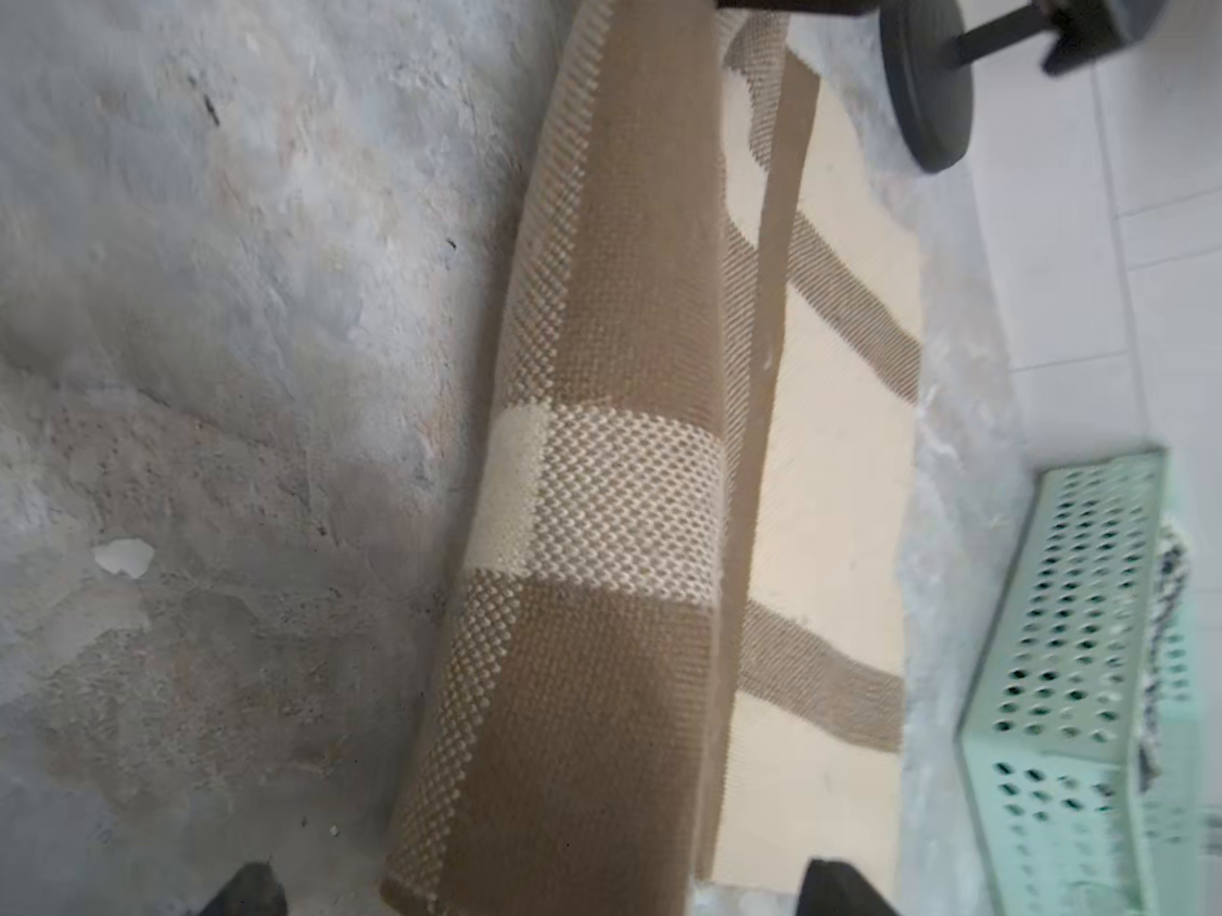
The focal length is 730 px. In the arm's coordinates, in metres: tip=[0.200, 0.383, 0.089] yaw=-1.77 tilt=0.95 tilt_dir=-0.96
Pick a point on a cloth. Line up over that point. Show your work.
Cloth: at (670, 675)
Spot straight below the gripper: (300, 774)
Offset right in the image ≈ 0.043 m
Offset up in the image ≈ 0.020 m
Image right, in the arm's axes = (cos(yaw), sin(yaw)) = (cos(-1.77), sin(-1.77)) = (-0.198, -0.980)
Image up, in the arm's axes = (-sin(yaw), cos(yaw)) = (0.980, -0.198)
Move = offset right * image right + offset up * image up = 0.043 * (-0.198, -0.980) + 0.020 * (0.980, -0.198) = (0.011, -0.046) m
Target = tip + move = (0.200, 0.383) + (0.011, -0.046) = (0.211, 0.337) m
Distance to move = sqrt(0.011^2 + (-0.046)^2) = 0.047 m
Lined up to begin with (within 0.02 m)? 0.047 >= 0.02, so no
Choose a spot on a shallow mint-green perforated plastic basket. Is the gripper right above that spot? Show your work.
Shallow mint-green perforated plastic basket: at (1089, 838)
Spot straight below the gripper: (300, 774)
Offset right in the image ≈ 0.424 m
Offset up in the image ≈ -0.085 m
Image right, in the arm's axes = (cos(yaw), sin(yaw)) = (cos(-1.77), sin(-1.77)) = (-0.198, -0.980)
Image up, in the arm's axes = (-sin(yaw), cos(yaw)) = (0.980, -0.198)
Move = offset right * image right + offset up * image up = 0.424 * (-0.198, -0.980) + (-0.085) * (0.980, -0.198) = (-0.167, -0.399) m
Target = tip + move = (0.200, 0.383) + (-0.167, -0.399) = (0.033, -0.016) m
Distance to move = sqrt((-0.167)^2 + (-0.399)^2) = 0.433 m
Lined up (within 0.02 m)? 0.433 >= 0.02, so no
